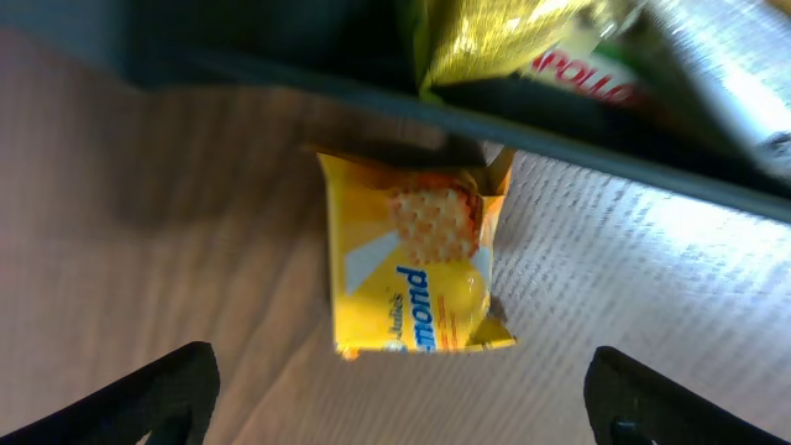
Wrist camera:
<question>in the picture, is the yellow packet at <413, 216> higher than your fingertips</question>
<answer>yes</answer>
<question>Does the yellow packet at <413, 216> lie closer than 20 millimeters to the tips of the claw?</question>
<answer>no</answer>
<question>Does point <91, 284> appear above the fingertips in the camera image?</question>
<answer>yes</answer>
